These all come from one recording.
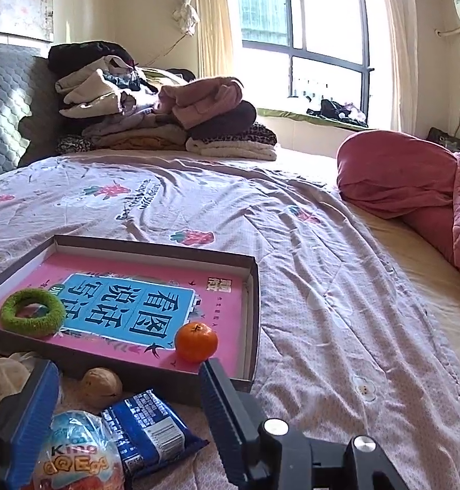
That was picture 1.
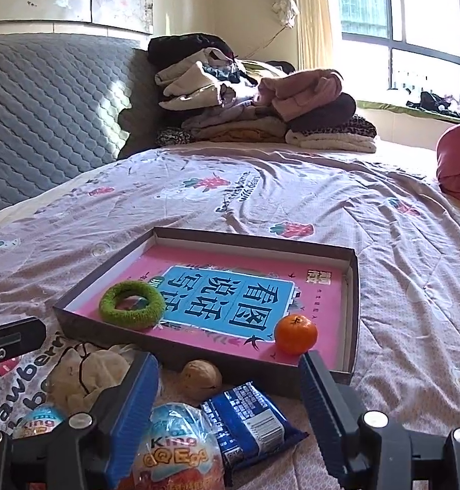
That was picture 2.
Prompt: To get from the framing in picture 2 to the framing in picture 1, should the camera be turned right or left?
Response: right

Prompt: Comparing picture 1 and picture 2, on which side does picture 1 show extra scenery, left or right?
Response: right

